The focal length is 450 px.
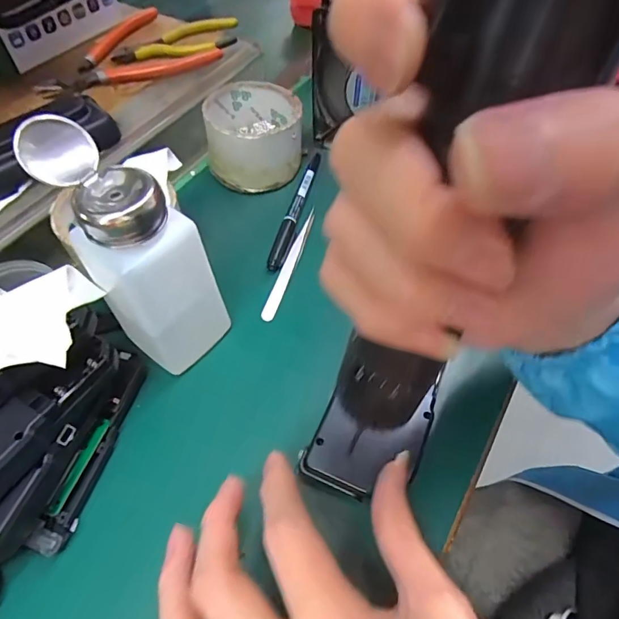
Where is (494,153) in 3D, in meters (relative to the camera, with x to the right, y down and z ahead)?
(0.033, -0.028, 0.080)

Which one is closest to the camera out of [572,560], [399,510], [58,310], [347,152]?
[347,152]

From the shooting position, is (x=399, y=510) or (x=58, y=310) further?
(x=58, y=310)

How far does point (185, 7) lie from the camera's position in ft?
2.237

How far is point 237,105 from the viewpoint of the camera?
0.405 meters

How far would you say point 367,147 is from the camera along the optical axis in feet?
0.359

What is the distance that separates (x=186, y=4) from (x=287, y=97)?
0.441m

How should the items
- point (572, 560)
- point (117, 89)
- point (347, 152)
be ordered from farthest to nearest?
point (117, 89) > point (572, 560) > point (347, 152)

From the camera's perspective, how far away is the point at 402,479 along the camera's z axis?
0.688 ft

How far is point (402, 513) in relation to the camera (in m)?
0.199

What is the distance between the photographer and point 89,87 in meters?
0.372

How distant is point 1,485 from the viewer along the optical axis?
208 mm

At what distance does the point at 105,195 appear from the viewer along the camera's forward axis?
209 mm

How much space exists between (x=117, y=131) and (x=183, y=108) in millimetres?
59

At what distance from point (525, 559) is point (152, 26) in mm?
584

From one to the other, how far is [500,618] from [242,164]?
0.417 metres

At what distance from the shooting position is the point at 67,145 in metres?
0.210

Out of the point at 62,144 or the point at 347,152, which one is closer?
the point at 347,152

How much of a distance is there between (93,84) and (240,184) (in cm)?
14.6

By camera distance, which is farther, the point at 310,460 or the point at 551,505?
the point at 551,505

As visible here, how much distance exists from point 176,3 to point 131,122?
0.461m

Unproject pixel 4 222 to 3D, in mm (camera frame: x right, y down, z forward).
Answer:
(-198, -56, 289)

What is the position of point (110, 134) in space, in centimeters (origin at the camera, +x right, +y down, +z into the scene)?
(-14.6, -12.9, 32.8)
